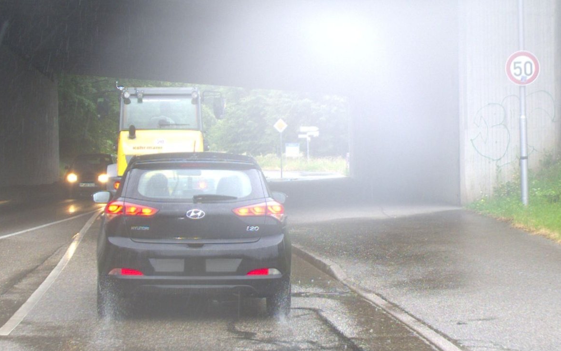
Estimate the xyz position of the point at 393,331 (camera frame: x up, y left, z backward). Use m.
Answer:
(-1.26, -0.93, -13.46)

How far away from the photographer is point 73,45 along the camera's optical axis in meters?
65.9

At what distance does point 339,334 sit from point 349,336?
37cm

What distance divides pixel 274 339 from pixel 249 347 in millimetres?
888

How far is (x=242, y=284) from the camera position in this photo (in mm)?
13751

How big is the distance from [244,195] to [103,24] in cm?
4670

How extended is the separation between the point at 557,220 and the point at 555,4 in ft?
37.8

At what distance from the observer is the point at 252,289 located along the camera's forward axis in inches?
542

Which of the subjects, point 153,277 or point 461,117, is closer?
point 153,277

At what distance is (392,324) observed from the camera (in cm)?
1370

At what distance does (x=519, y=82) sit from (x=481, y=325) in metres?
15.2

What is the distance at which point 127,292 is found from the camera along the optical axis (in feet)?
44.6

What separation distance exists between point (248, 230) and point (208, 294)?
629mm

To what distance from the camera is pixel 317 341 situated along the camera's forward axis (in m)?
13.0

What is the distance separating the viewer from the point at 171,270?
13718mm

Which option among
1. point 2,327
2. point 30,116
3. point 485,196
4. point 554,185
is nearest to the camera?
point 2,327

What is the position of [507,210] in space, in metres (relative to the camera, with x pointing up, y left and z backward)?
(-0.62, -4.03, -29.21)

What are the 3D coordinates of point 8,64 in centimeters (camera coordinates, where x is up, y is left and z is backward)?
(400, 988, -5952)

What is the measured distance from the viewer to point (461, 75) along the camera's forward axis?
1448 inches

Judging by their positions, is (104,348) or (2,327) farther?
(2,327)

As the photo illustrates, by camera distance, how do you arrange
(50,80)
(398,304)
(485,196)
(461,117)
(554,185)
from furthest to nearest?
(50,80) > (461,117) > (485,196) > (554,185) > (398,304)

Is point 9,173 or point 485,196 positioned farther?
point 9,173

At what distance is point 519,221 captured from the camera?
2761cm
